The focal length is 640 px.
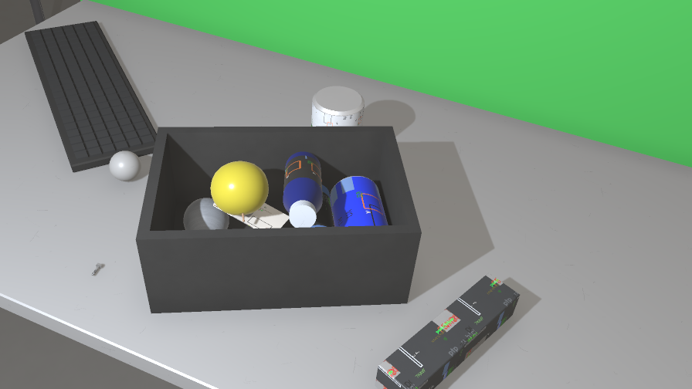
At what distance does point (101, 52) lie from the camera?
3.723ft

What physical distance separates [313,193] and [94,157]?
376mm

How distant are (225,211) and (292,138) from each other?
13.1 cm

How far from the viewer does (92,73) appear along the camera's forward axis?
1.079 m

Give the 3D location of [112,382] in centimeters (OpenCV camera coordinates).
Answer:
(-50.5, 40.6, 138.0)

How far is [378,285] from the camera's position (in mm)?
742

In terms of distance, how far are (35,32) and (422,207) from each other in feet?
2.604

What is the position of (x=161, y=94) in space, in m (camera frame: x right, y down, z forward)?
(-0.310, -0.169, 1.076)

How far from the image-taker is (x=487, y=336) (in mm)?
735

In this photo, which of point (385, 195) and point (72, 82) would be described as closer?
point (385, 195)

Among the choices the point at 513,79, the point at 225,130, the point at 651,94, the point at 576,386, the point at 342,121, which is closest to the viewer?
the point at 576,386

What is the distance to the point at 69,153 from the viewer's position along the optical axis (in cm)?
92.0

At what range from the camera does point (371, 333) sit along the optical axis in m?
0.733

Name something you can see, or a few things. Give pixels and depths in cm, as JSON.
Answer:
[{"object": "box", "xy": [449, 337], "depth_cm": 68.8}, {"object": "ball", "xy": [125, 166], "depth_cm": 87.5}, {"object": "keyboard", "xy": [89, 95], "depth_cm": 102.9}]

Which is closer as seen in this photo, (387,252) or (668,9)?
(387,252)

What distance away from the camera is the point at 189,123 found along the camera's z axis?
1.020m

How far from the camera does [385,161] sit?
83.1 centimetres

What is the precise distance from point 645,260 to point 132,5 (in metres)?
1.045
